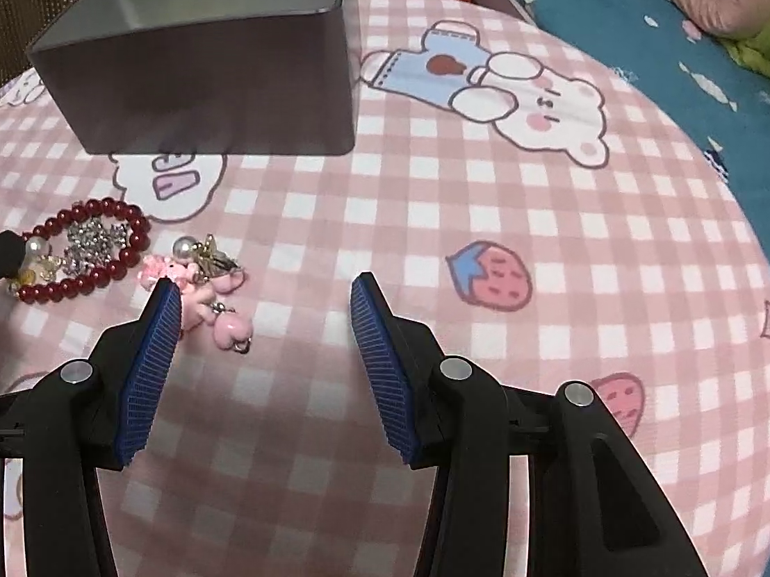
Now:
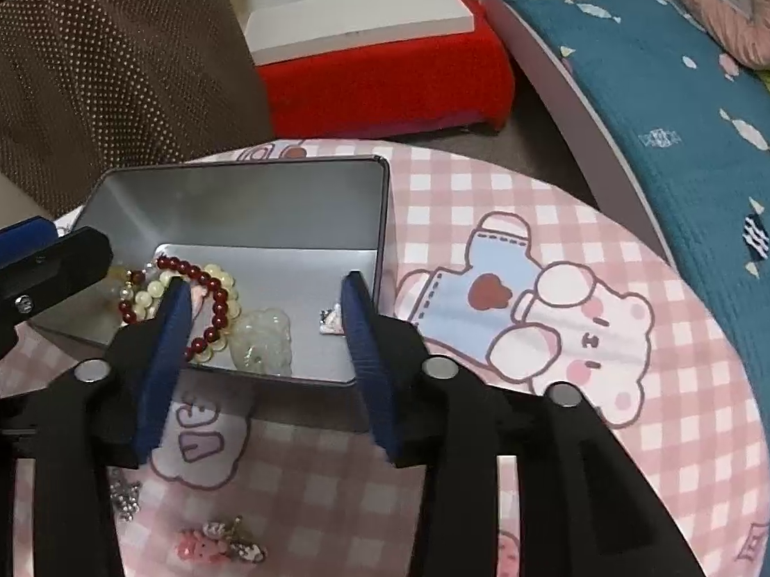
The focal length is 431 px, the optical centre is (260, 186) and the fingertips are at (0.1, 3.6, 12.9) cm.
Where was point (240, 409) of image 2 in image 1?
[214, 147]
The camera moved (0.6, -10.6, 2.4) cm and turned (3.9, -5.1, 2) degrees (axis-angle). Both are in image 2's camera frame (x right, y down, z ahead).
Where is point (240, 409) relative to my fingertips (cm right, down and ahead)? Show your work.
Same point in image 1: (214, 147)
Lens distortion: too large to triangulate
Depth by eye ≈ 16.2 cm
Right of the camera ≈ -0.8 cm
Down from the camera ≈ 9.3 cm
Offset = (right, down, depth) − fingertips = (-0.8, 9.3, 16.2) − (0.1, 3.6, 12.9) = (-0.9, 5.7, 3.3) cm
If I closed now, would that point be between the fingertips? no
